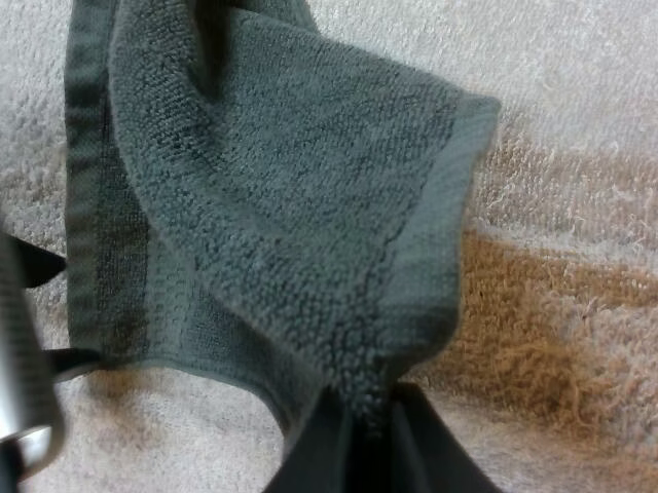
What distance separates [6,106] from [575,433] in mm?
306

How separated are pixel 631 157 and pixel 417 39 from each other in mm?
97

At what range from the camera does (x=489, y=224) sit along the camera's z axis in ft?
0.802

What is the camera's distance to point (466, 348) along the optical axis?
0.247 m

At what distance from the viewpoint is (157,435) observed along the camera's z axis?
28.5cm

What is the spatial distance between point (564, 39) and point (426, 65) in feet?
0.176

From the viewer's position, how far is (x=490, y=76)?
0.820 feet

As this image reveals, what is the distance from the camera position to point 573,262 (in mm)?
237

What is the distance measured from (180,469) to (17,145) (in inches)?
7.12

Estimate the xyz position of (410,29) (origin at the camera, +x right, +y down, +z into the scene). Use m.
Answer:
(0.031, -0.095, 0.263)

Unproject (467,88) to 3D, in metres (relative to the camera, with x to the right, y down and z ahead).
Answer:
(0.052, -0.067, 0.251)

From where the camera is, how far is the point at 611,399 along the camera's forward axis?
0.761 ft

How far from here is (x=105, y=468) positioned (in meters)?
0.286

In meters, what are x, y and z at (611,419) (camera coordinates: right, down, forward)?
(0.100, 0.060, 0.231)

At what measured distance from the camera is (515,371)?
0.793ft

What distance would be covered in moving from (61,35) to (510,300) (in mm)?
252

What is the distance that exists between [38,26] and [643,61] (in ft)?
0.926

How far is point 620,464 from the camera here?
22.8cm
